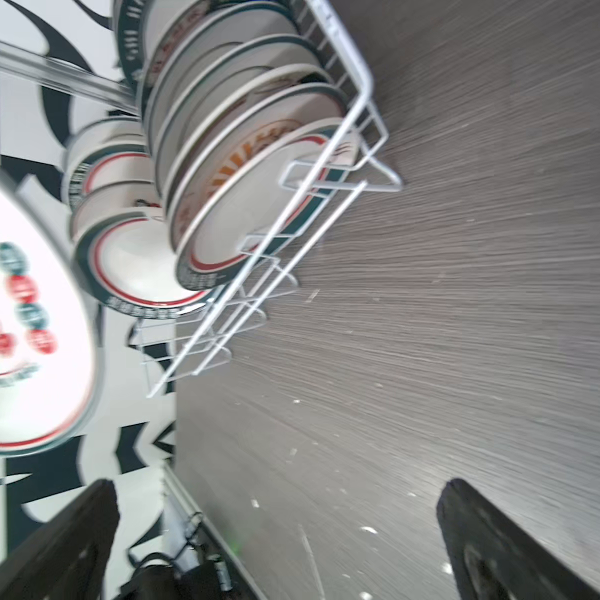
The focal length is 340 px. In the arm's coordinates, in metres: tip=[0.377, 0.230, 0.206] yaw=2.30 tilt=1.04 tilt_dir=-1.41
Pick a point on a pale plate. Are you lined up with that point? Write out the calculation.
Pale plate: at (247, 21)
Where the gripper would land if lowered vertically: (543, 399)
Error right in the picture ≈ -0.134 m
Error up in the picture ≈ 0.242 m
Picture right, in the arm's axes = (cos(yaw), sin(yaw)) = (cos(2.30), sin(2.30)) = (-0.666, 0.746)
Picture up, in the arm's axes = (-sin(yaw), cos(yaw)) = (-0.746, -0.666)
Move = error right × picture right + error up × picture up = -0.134 × (-0.666, 0.746) + 0.242 × (-0.746, -0.666) = (-0.091, -0.261) m
Goal = tip + move = (0.377, 0.230) + (-0.091, -0.261) = (0.286, -0.031) m
Length of the move = √((-0.091)² + (-0.261)²) = 0.276 m
Lined up (within 0.02 m)? 0.276 ≥ 0.02, so no
